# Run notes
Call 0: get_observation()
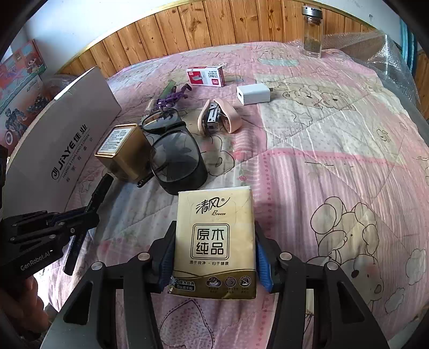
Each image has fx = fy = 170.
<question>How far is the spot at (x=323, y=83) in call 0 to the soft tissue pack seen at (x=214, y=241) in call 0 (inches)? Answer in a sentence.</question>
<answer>I get 13.8 inches.</answer>
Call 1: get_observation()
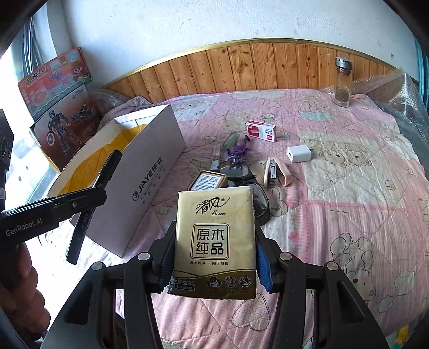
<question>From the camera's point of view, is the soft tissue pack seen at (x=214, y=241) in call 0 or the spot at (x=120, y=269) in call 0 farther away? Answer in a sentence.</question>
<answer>My answer is the soft tissue pack seen at (x=214, y=241) in call 0.</answer>
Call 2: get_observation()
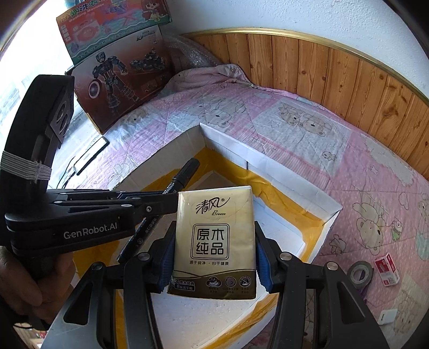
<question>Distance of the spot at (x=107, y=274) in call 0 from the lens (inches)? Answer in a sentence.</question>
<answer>The spot at (x=107, y=274) in call 0 sits about 2.4 inches away.</answer>
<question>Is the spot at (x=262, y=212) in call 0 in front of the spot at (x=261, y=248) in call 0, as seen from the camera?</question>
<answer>no</answer>
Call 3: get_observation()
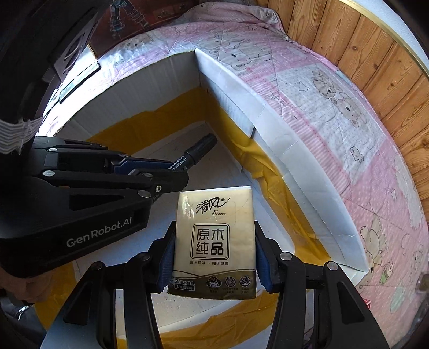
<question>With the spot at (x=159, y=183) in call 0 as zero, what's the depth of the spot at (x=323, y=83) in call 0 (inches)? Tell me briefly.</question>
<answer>3.2 inches, approximately.</answer>
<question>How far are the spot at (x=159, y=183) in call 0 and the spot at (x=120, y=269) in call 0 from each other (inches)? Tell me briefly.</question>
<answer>Roughly 3.8 inches in a straight line.</answer>
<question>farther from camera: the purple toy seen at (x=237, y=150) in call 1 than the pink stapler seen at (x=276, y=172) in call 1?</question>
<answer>yes</answer>
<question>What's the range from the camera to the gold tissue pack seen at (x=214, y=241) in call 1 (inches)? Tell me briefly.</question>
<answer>Looks like 3.7 inches.</answer>
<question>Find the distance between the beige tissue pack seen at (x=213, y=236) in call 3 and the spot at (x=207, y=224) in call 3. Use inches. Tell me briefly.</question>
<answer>~0.3 inches</answer>
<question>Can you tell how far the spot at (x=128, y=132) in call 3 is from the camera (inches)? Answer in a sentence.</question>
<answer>That's 6.3 inches.</answer>
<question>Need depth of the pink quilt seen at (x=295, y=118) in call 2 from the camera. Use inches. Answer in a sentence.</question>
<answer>That's 15.4 inches.</answer>
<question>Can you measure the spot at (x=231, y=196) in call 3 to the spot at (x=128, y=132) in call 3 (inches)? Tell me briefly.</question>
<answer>About 5.3 inches, straight-line.</answer>
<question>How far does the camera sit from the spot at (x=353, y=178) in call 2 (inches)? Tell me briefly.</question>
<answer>Maybe 10.3 inches.</answer>
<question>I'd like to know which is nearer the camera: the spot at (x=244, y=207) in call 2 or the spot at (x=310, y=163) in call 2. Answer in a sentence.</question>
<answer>It's the spot at (x=244, y=207) in call 2.</answer>
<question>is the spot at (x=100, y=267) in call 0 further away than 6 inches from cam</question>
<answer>no</answer>
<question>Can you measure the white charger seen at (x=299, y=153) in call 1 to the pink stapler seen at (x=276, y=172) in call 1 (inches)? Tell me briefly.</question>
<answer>Estimated: 2.7 inches.</answer>
